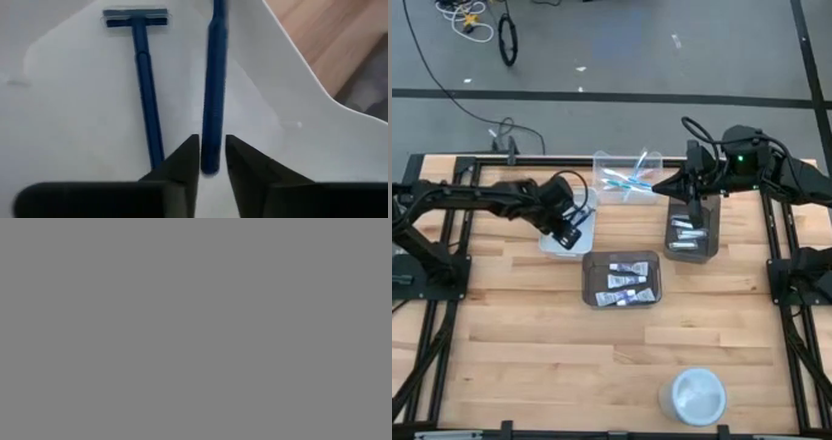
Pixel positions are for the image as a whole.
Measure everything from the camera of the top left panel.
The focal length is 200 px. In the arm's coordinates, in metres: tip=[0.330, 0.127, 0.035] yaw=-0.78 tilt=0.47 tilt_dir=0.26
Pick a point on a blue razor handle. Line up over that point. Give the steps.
Blue razor handle: pixel (212, 91)
Going straight down, the gripper lands at: (214, 145)
Gap right in the picture ≈ -0.004 m
Gap up in the picture ≈ 0.028 m
Picture right, in the arm's axes = (cos(yaw), sin(yaw)) = (cos(-0.78), sin(-0.78)) = (0.711, -0.703)
Picture up, in the arm's axes = (-sin(yaw), cos(yaw)) = (0.703, 0.711)
Move = gap right × picture right + gap up × picture up = -0.004 × (0.711, -0.703) + 0.028 × (0.703, 0.711) = (0.017, 0.023) m
New position = tip + move = (0.330, 0.127) + (0.017, 0.023) = (0.347, 0.150) m
Distance to move = √(0.017² + 0.023²) = 0.029 m
Lined up already (within 0.02 m)? 0.029 ≥ 0.02, so no
